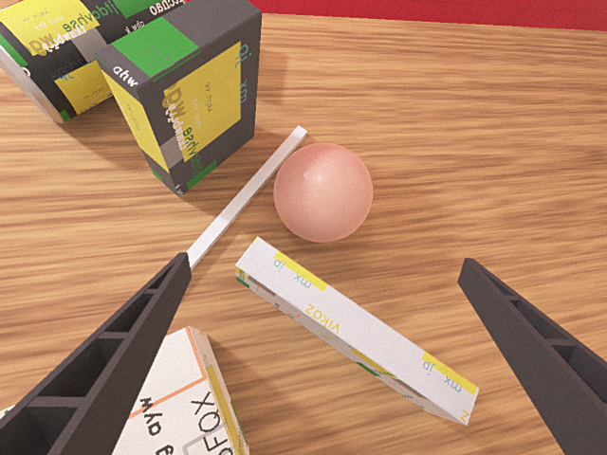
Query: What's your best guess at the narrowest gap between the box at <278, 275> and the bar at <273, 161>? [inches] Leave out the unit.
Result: 1.1
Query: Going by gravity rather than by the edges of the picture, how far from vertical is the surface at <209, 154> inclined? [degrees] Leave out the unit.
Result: 0
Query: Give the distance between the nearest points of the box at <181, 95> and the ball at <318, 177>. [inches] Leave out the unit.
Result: 1.8
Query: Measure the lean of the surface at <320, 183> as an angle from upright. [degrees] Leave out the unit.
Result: 67
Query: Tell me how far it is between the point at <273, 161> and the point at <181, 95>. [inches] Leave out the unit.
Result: 3.9
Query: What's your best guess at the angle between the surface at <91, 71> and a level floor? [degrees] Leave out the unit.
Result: 72
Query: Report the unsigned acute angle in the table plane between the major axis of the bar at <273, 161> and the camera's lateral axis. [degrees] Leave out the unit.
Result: 56
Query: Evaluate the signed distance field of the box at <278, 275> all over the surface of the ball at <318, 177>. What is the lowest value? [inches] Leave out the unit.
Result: 0.8
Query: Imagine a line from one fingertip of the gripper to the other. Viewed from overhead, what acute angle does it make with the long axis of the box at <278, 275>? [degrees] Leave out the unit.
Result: 32
